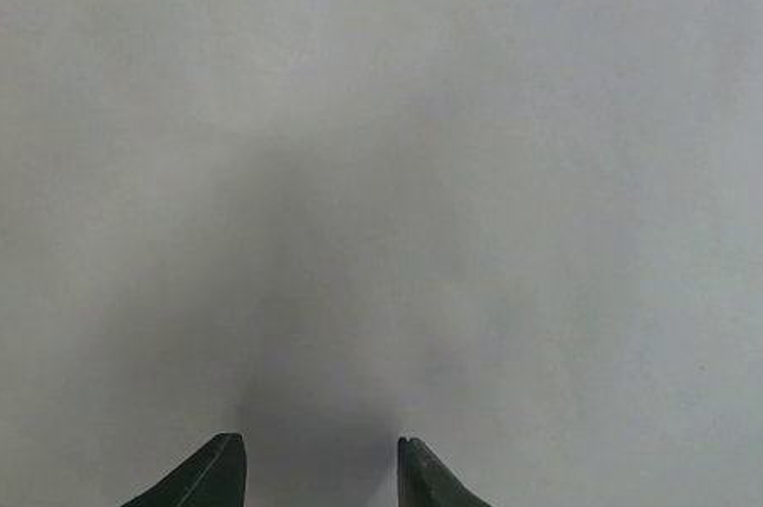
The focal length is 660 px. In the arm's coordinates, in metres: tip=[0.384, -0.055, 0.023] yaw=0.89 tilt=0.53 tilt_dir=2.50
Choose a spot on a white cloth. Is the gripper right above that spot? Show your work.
White cloth: pixel (479, 183)
Going straight down, the gripper lands at: (322, 424)
Offset right in the picture ≈ 0.035 m
Offset up in the picture ≈ 0.057 m
Picture right, in the arm's axes = (cos(yaw), sin(yaw)) = (cos(0.89), sin(0.89)) = (0.629, 0.777)
Picture up, in the arm's axes = (-sin(yaw), cos(yaw)) = (-0.777, 0.629)
Move = offset right · picture right + offset up · picture up = 0.035 · (0.629, 0.777) + 0.057 · (-0.777, 0.629) = (-0.022, 0.063) m
Goal = tip + move = (0.384, -0.055) + (-0.022, 0.063) = (0.362, 0.008) m
Length of the move = √((-0.022)² + 0.063²) = 0.067 m
Lined up (within 0.02 m)? 0.067 ≥ 0.02, so no
